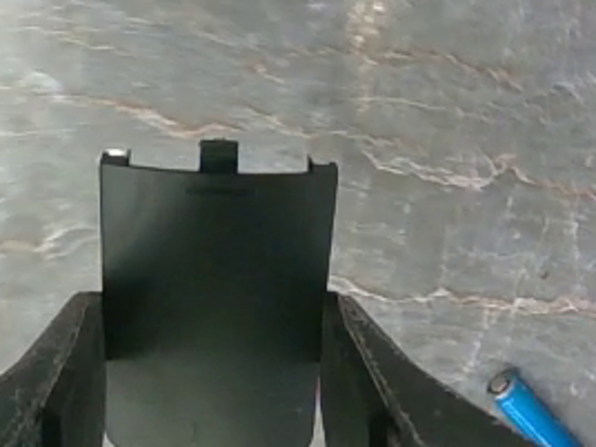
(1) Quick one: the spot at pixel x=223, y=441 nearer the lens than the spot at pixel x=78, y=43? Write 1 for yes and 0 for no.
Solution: 1
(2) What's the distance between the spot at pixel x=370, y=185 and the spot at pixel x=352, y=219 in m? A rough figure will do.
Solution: 0.01
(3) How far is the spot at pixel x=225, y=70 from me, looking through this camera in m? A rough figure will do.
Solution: 0.24
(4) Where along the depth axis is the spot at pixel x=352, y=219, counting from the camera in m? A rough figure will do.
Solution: 0.26
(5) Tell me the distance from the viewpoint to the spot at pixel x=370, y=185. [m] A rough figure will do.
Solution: 0.25
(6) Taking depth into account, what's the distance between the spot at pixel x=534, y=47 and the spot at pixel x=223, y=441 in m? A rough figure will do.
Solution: 0.14
